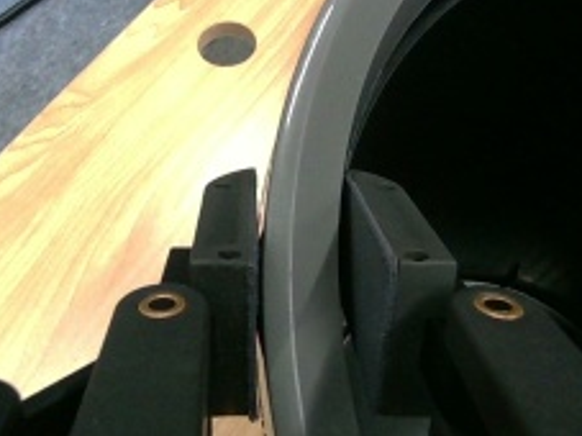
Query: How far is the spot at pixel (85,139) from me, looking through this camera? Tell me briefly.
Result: 42.3 cm, roughly.
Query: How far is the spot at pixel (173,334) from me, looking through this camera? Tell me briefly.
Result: 6.7 cm, roughly.
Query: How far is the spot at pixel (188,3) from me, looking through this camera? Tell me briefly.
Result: 48.7 cm, roughly.
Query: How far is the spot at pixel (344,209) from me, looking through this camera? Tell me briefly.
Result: 9.8 cm, roughly.
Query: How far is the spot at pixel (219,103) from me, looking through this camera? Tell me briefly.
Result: 44.0 cm, roughly.
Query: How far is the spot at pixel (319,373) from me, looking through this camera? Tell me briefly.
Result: 8.6 cm, roughly.
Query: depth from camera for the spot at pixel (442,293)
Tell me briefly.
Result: About 7.7 cm from the camera.
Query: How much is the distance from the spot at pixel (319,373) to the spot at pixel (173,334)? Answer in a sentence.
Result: That's roughly 2.8 cm.
